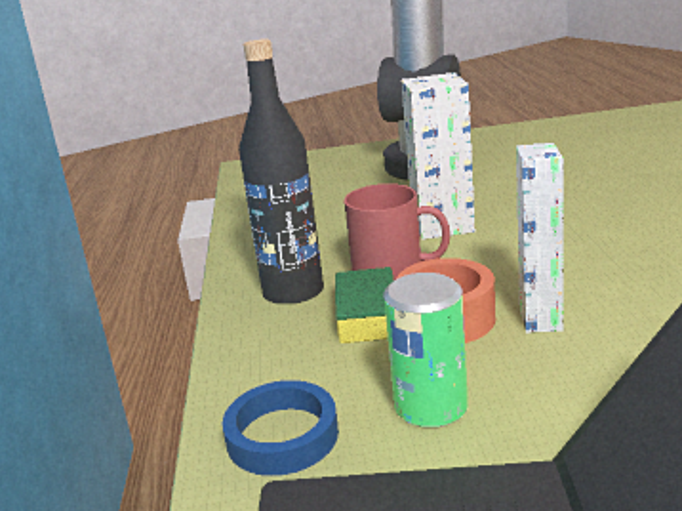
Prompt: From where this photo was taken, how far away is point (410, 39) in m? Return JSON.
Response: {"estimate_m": 1.163}

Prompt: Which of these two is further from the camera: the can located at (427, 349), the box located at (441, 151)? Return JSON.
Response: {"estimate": "box"}

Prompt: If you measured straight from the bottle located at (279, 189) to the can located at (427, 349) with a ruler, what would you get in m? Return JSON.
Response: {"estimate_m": 0.289}

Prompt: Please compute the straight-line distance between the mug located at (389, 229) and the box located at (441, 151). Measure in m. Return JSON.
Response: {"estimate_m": 0.164}

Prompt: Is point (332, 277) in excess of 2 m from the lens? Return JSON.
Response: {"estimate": false}

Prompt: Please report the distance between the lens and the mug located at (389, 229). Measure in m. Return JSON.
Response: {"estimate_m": 0.870}

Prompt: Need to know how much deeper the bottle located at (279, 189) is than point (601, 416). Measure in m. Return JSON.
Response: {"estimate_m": 0.264}

